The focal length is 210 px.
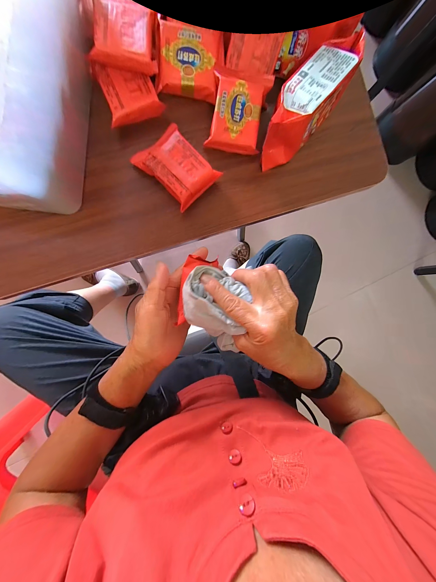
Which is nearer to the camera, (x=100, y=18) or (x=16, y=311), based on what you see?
(x=100, y=18)

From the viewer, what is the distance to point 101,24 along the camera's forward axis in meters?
0.211

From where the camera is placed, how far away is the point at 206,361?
33.9 cm

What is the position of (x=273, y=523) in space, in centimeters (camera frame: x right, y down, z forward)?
(4.0, 16.5, 14.6)

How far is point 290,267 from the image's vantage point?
40.9cm

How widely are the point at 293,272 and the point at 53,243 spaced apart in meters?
0.384

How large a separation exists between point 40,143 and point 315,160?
32.0 cm

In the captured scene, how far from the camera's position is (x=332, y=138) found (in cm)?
29.6

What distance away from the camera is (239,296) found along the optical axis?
0.737ft

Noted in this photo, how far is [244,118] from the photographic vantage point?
0.819 ft

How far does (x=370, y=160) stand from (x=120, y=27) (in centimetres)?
34.7

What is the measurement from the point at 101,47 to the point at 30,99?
0.131 metres

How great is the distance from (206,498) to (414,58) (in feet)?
4.485

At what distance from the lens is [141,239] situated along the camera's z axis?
0.856 ft

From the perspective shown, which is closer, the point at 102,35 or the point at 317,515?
the point at 317,515

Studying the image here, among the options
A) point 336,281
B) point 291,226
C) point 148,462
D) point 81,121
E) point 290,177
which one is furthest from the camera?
point 336,281

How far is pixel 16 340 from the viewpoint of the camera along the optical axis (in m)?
0.346

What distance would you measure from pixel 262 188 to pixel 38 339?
44.4cm

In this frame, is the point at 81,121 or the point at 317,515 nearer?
the point at 317,515

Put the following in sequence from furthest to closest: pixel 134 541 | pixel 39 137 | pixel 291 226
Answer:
pixel 291 226 > pixel 39 137 > pixel 134 541

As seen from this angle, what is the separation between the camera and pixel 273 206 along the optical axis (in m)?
0.286

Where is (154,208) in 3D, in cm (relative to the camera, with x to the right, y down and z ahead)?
(-8.2, -10.6, 26.4)

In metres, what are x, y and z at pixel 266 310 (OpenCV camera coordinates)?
(0.048, 0.019, 0.207)
